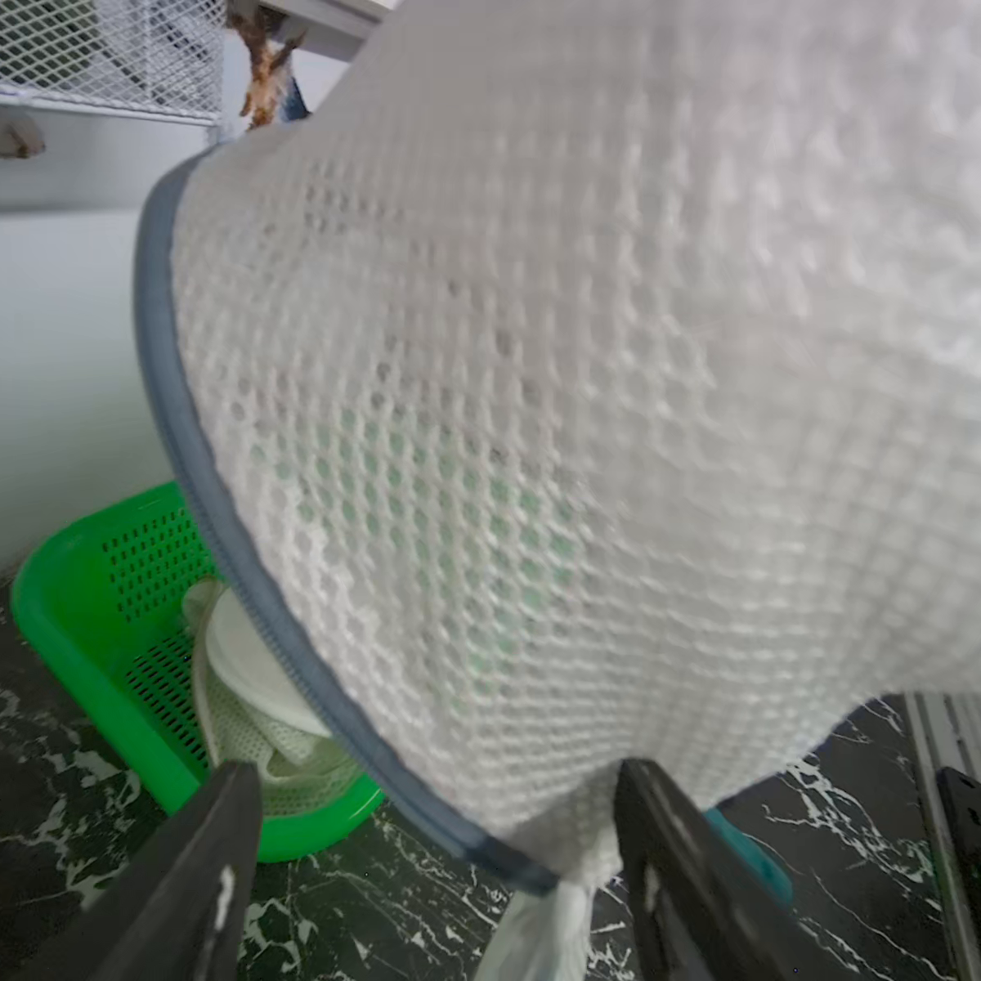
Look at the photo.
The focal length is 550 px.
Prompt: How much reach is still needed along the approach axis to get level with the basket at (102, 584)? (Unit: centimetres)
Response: 24.6

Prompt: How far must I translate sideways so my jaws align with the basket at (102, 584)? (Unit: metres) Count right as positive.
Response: -0.235

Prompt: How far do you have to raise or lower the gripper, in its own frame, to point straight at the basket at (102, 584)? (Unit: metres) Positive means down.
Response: 0.144

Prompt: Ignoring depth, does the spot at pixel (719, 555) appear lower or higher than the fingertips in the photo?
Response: higher

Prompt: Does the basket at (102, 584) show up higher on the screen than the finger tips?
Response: yes

